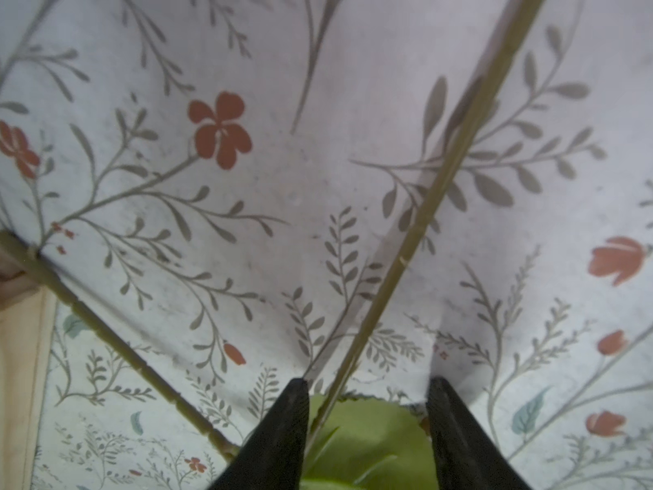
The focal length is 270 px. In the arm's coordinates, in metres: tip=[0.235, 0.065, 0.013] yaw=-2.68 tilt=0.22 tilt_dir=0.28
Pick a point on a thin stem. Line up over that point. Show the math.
Thin stem: at (423, 220)
Spot straight below the gripper: (372, 380)
Gap right in the image ≈ 0.013 m
Gap up in the image ≈ 0.060 m
Image right, in the arm's axes = (cos(yaw), sin(yaw)) = (cos(-2.68), sin(-2.68)) = (-0.895, -0.445)
Image up, in the arm's axes = (-sin(yaw), cos(yaw)) = (0.445, -0.895)
Move = gap right × image right + gap up × image up = 0.013 × (-0.895, -0.445) + 0.060 × (0.445, -0.895) = (0.015, -0.059) m
Target = tip + move = (0.235, 0.065) + (0.015, -0.059) = (0.250, 0.006) m
Length of the move = √(0.015² + (-0.059)²) = 0.061 m
Lined up to begin with (within 0.02 m)? 0.061 ≥ 0.02, so no
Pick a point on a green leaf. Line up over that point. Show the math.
Green leaf: at (374, 428)
Spot straight below the gripper: (372, 380)
Gap right in the image ≈ 0.002 m
Gap up in the image ≈ -0.020 m
Image right, in the arm's axes = (cos(yaw), sin(yaw)) = (cos(-2.68), sin(-2.68)) = (-0.895, -0.445)
Image up, in the arm's axes = (-sin(yaw), cos(yaw)) = (0.445, -0.895)
Move = gap right × image right + gap up × image up = 0.002 × (-0.895, -0.445) + (-0.020) × (0.445, -0.895) = (-0.011, 0.017) m
Target = tip + move = (0.235, 0.065) + (-0.011, 0.017) = (0.224, 0.082) m
Length of the move = √((-0.011)² + 0.017²) = 0.02025 m
Lined up to begin with (within 0.02 m)? 0.02025 ≥ 0.02, so no
